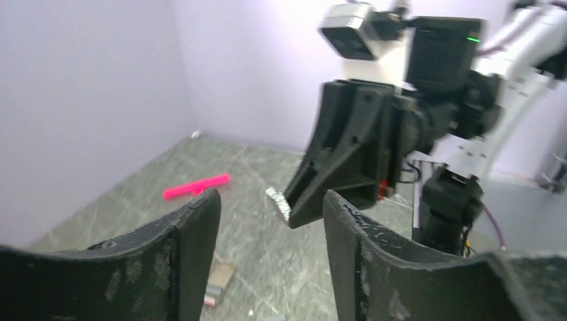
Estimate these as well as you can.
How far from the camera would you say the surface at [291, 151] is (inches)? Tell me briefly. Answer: Seen from the camera, the surface at [291, 151] lies at a depth of 33.7 in.
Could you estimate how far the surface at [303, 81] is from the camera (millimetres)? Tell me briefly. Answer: From the lens, the surface at [303, 81] is about 791 mm away.
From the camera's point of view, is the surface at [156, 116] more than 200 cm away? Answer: no
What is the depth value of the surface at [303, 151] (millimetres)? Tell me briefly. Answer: The camera sees the surface at [303, 151] at a depth of 902 mm.
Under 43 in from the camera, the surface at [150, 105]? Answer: yes
